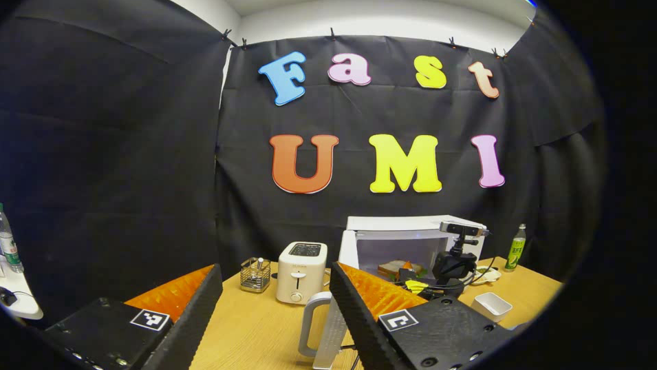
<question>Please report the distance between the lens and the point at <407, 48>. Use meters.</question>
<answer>approximately 0.984 m</answer>
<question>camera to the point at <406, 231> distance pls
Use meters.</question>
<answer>approximately 0.509 m</answer>
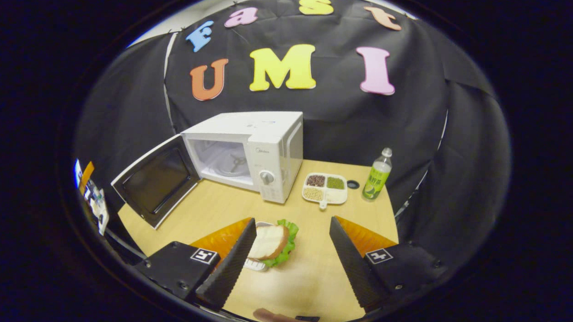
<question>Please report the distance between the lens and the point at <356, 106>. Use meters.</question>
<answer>approximately 0.581 m</answer>
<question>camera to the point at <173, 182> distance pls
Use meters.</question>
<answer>approximately 0.457 m</answer>
